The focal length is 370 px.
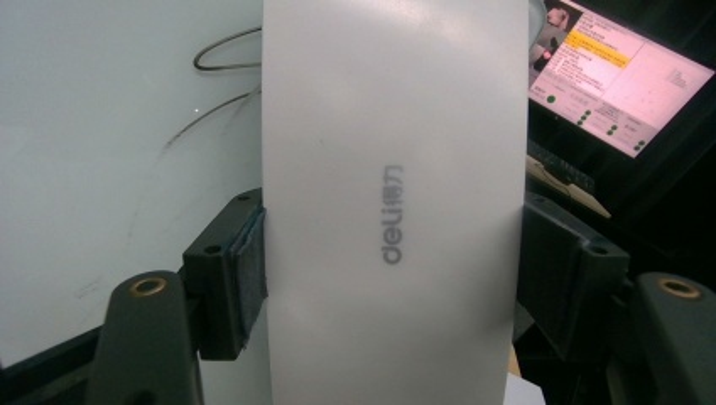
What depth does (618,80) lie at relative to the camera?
54.75 inches

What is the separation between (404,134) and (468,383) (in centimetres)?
6.6

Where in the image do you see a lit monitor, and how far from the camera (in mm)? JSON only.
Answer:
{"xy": [615, 76], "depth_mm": 1393}

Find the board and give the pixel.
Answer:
(102,169)

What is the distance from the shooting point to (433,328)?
0.092 metres

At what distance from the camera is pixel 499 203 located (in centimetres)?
8.9

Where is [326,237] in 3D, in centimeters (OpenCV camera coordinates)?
(-0.7, 0.8, 8.9)

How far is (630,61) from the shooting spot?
53.77 inches

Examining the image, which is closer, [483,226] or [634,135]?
[483,226]

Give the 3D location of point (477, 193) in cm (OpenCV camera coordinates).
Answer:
(2.9, -0.2, 8.8)

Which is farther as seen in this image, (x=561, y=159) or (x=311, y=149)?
(x=561, y=159)

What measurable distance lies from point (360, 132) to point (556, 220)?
1.87 inches

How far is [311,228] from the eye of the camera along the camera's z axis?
0.089m

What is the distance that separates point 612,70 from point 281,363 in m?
1.724

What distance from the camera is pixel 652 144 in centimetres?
139.5

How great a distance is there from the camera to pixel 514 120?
8.7 cm

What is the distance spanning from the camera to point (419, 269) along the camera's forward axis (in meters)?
0.090

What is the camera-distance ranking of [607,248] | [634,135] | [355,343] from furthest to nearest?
1. [634,135]
2. [355,343]
3. [607,248]

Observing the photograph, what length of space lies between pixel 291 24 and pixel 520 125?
5.9 centimetres

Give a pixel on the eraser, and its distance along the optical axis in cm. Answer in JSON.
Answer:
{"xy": [392, 127], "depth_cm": 8.7}
